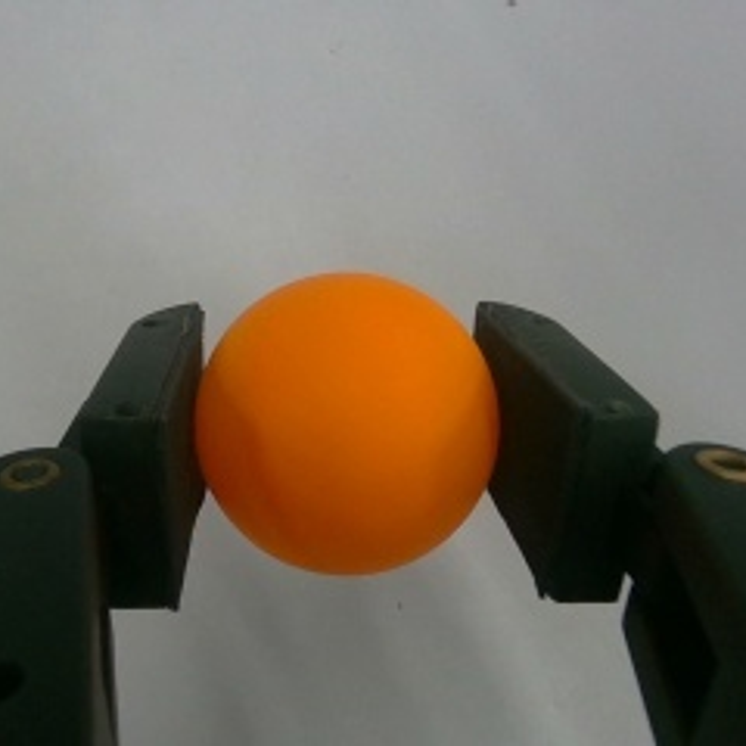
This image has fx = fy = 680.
the orange ball width estimate: 4.1 cm
the orange ball range from camera: 8.5 cm
